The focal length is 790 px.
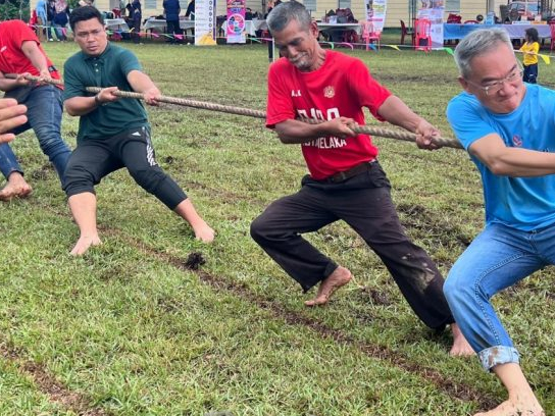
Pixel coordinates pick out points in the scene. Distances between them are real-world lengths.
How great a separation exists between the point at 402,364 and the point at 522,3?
31945 millimetres

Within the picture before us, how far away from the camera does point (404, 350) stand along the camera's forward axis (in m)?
3.77

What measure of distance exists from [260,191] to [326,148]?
2.71 meters

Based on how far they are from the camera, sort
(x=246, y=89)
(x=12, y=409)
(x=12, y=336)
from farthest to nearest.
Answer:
(x=246, y=89) > (x=12, y=336) > (x=12, y=409)

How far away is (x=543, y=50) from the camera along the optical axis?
2256 cm

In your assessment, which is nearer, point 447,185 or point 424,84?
point 447,185

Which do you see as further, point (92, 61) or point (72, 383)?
point (92, 61)

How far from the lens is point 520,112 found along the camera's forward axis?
124 inches

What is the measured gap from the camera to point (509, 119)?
3167mm

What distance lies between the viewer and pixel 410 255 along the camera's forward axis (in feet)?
12.7

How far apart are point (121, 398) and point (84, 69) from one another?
296 centimetres

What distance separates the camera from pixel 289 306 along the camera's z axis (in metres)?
4.34

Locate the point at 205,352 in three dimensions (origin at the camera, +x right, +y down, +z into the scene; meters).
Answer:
(-0.33, 0.67, 3.78)

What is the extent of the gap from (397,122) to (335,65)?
1.57 feet

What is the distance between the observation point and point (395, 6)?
33796mm

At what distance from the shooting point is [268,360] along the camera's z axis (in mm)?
3656

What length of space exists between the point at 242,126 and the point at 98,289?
5607mm

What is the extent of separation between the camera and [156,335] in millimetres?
3944

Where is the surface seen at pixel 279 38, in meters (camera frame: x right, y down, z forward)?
(0.01, -0.85, 3.94)

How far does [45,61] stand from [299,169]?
2428mm

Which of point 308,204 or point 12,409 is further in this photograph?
point 308,204

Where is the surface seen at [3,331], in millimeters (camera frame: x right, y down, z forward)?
(-1335, 602, 3997)

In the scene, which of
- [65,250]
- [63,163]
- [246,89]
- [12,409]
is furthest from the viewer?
[246,89]
